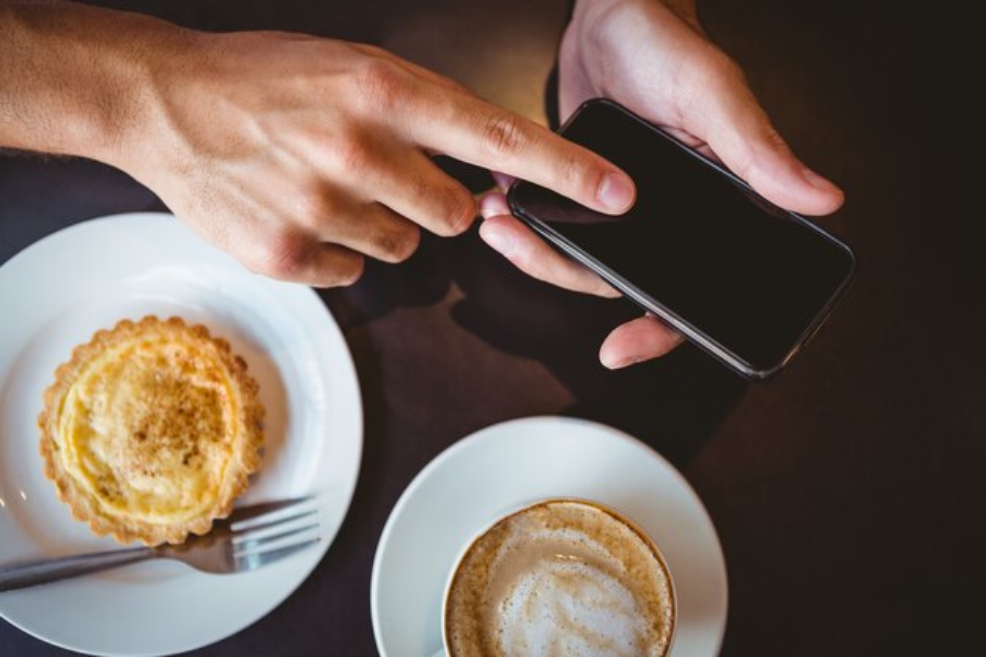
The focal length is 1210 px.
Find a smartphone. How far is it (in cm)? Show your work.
Position in the image: (696, 244)
Opposite edges: (561, 134), (819, 323)
Apparent span = √((819 - 561)² + (323 - 134)²) = 320 px
Real span ≈ 13.4 cm
Distance from the camera = focal length × real span / apparent span = 1210 × 13.4 / 320 = 50.7 cm
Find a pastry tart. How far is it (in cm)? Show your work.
Position in the image: (151, 430)
Opposite edges: (93, 530), (208, 331)
Apparent span = √((208 - 93)² + (530 - 331)²) = 230 px
Real span ≈ 10.4 cm
Distance from the camera = focal length × real span / apparent span = 1210 × 10.4 / 230 = 54.7 cm
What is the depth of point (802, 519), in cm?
56.0
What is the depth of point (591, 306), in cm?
57.0
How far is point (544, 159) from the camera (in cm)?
50.1
